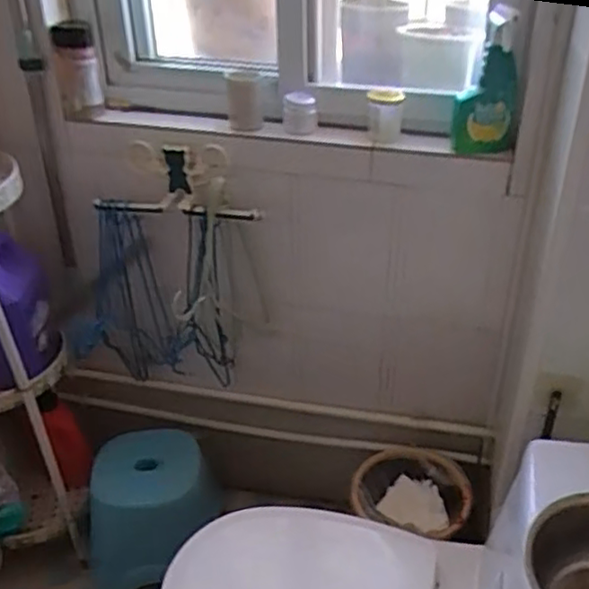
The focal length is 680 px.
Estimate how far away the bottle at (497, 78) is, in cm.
113.4
